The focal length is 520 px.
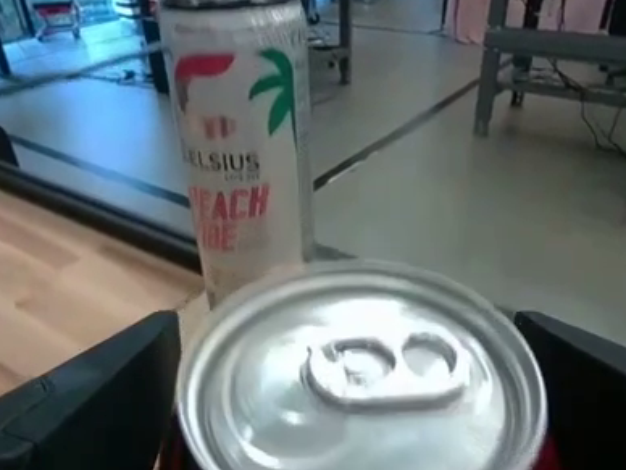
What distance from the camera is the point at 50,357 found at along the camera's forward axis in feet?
1.062

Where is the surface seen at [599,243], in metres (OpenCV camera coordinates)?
(1.045, 0.030, 1.906)

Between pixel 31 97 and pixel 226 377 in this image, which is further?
pixel 31 97

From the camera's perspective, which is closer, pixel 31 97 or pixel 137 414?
pixel 137 414

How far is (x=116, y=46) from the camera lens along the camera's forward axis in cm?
449.7

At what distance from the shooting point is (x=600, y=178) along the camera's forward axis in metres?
2.330

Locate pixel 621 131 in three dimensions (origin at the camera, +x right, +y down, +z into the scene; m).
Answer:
(1.569, -0.523, 2.662)

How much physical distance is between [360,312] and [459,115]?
3147mm

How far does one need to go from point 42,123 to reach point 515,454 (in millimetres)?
3630

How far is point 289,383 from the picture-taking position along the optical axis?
3.08 inches

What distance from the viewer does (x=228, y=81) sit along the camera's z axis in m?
0.193

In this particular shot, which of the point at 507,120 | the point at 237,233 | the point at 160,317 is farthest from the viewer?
the point at 507,120

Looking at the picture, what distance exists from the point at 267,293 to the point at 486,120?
112.68 inches

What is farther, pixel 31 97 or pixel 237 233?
pixel 31 97

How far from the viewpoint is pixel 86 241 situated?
44.1cm

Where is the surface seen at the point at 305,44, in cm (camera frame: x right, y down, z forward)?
(-0.3, -7.5, 20.8)

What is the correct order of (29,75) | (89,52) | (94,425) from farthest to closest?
(89,52)
(29,75)
(94,425)

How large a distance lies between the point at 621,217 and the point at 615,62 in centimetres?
65.3

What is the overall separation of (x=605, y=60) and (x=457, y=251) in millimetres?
1092

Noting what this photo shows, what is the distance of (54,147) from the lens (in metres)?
2.855

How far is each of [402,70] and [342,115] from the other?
3.270 ft

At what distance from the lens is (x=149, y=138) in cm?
292.6

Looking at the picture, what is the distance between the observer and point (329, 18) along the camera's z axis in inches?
148.37
